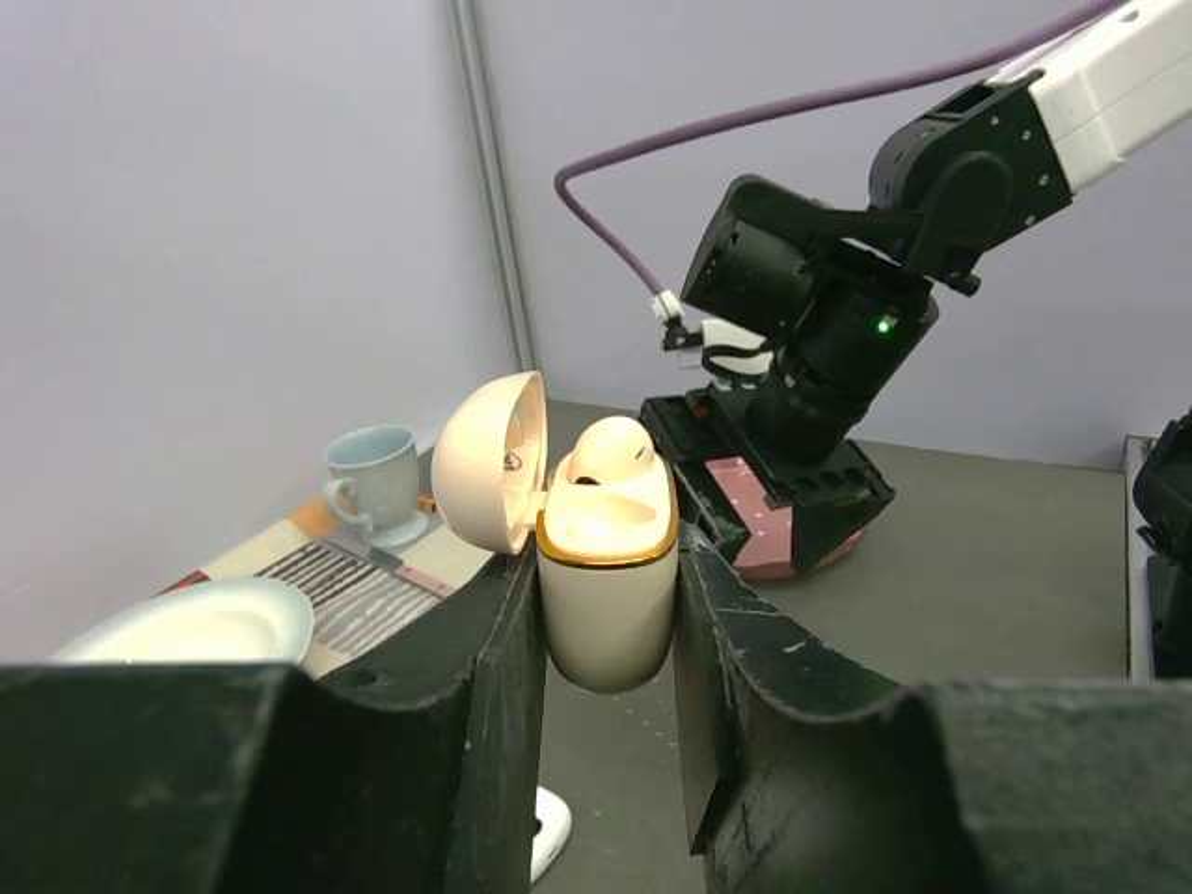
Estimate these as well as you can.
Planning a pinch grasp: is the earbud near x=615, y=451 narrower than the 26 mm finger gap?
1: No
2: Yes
2: Yes
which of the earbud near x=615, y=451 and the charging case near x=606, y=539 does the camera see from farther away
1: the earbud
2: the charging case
1: the earbud
